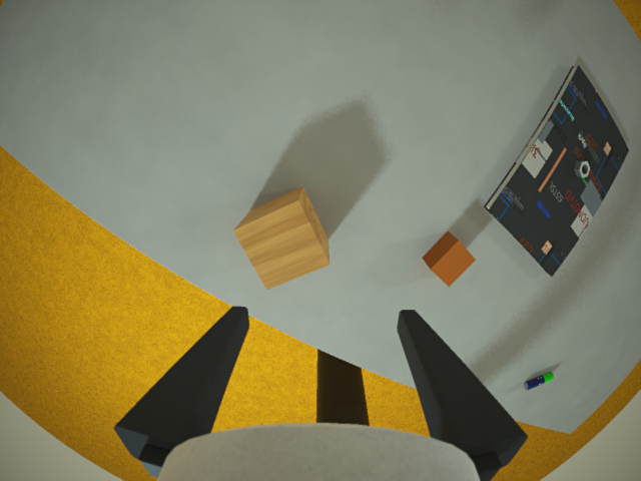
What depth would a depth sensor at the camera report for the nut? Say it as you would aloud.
twenty-two centimetres
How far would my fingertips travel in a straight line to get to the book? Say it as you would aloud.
twenty-six centimetres
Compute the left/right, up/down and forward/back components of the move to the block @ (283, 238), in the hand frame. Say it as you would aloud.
three centimetres to the left, one centimetre up and eight centimetres forward
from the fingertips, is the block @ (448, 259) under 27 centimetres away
yes
